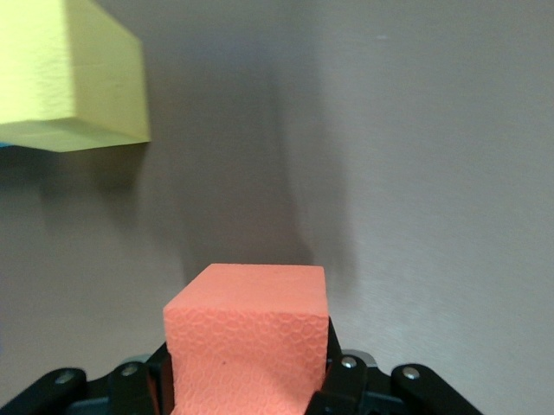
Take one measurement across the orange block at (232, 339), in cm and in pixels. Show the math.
Real size ≈ 5.7 cm
Edge pixels: (166, 339), (326, 339)
Apparent size = 326 − 166 = 160 px
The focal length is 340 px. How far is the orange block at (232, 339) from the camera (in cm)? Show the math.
Depth = focal length × real size ÷ apparent size = 340 × 5.7 ÷ 160 = 12.1 cm
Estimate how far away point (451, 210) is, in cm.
18.3
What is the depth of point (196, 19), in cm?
19.4
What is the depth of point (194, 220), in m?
0.198
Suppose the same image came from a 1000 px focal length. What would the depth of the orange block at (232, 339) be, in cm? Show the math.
Depth = focal length × real size ÷ apparent size = 1000 × 5.7 ÷ 160 = 35.6 cm
